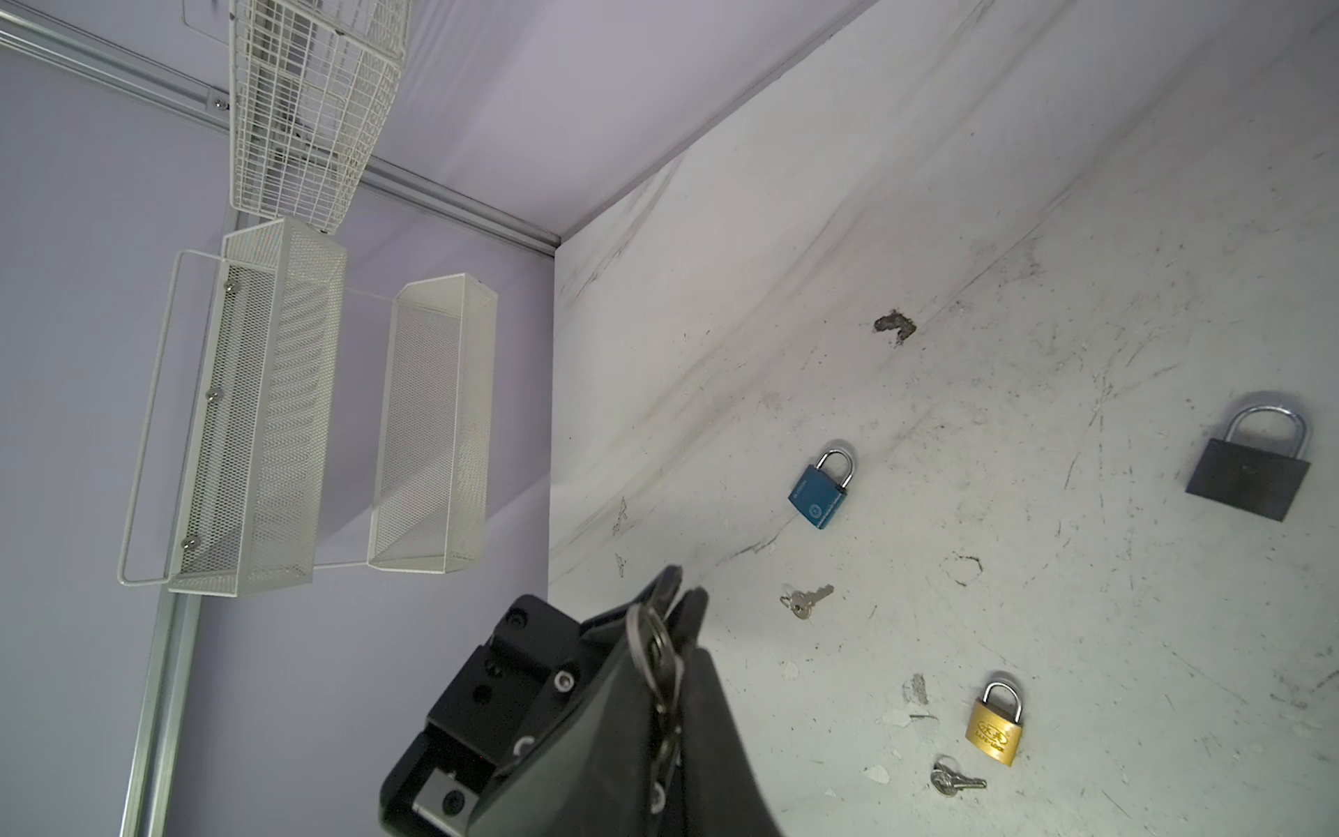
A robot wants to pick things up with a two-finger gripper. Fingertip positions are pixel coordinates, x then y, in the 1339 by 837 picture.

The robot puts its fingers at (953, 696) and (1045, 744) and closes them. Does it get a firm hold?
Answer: Yes

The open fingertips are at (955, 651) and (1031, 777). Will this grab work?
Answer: No

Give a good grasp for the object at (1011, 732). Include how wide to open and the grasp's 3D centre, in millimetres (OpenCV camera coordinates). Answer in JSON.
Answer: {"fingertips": [[957, 689], [1047, 745]], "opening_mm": 48, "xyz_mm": [209, 180, 290]}

